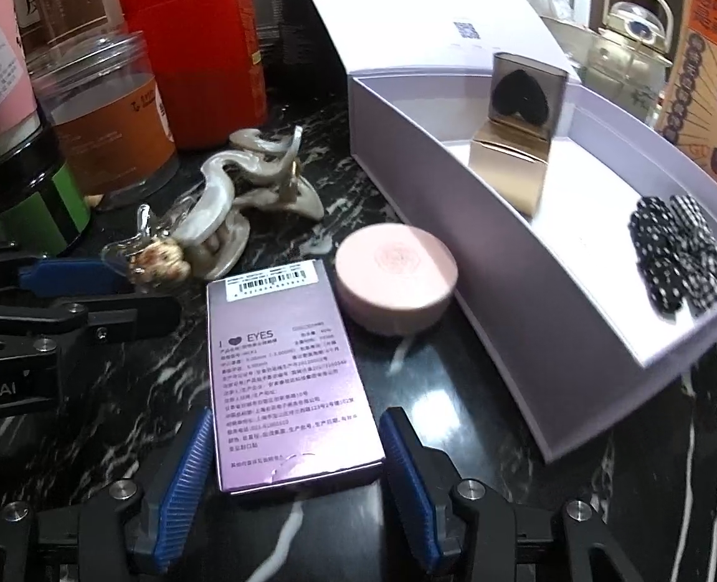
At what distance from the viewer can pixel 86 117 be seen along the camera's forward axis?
170mm

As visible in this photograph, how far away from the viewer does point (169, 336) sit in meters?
0.151

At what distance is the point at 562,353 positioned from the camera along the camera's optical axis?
107mm

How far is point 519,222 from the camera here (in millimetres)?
115

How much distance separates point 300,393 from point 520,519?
76mm

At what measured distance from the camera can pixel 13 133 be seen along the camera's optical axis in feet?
0.445

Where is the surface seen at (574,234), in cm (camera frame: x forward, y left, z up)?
(20.1, -13.0, 3.4)

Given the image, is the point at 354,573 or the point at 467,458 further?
the point at 467,458

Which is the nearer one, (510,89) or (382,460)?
(382,460)

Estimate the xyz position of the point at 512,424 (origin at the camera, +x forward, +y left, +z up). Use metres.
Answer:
(0.128, -0.059, -0.048)

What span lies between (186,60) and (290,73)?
0.481 feet

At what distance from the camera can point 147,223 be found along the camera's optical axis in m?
0.150

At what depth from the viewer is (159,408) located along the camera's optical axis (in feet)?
0.419

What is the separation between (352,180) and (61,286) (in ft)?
0.579

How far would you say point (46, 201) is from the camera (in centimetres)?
16.2

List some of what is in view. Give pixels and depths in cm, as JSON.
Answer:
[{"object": "open lilac gift box", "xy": [585, 337], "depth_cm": 9.6}, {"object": "black heart", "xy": [520, 99], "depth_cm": 18.7}, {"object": "red canister", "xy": [197, 55], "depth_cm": 21.4}, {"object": "round pink case", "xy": [396, 276], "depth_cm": 14.7}, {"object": "black marbled counter", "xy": [523, 478], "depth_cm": 11.4}, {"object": "flat purple carton", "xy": [286, 374], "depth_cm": 12.3}]

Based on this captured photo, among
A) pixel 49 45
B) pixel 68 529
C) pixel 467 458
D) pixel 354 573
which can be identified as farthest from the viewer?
pixel 49 45

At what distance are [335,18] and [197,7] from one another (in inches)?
3.76
